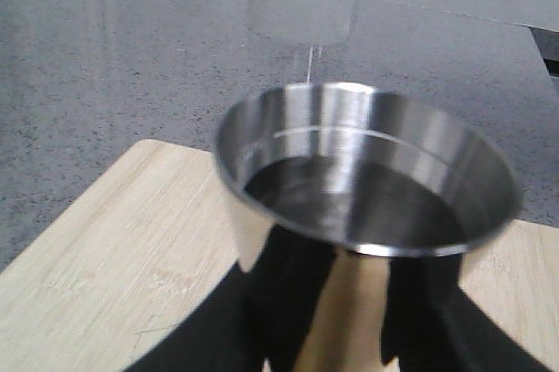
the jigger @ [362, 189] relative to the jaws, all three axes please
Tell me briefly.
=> Roughly 0.2 in right, 0.9 in up and 0.1 in back.
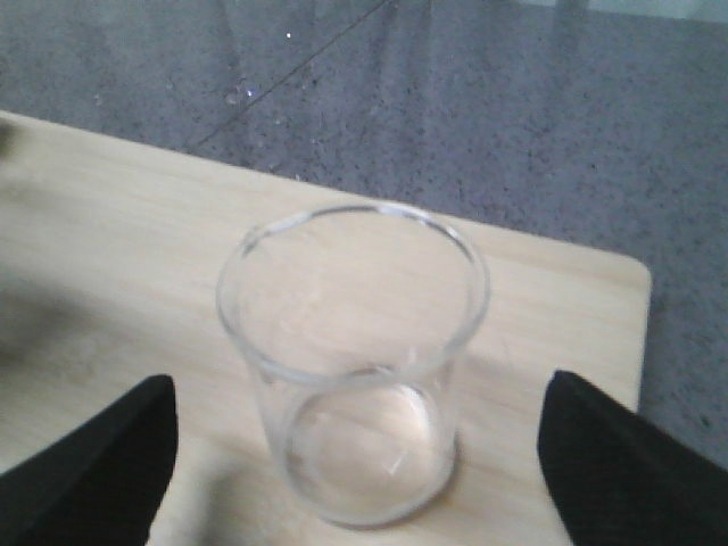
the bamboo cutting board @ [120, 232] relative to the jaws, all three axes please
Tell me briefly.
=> Roughly 3.6 in left, 0.3 in up and 4.0 in forward.
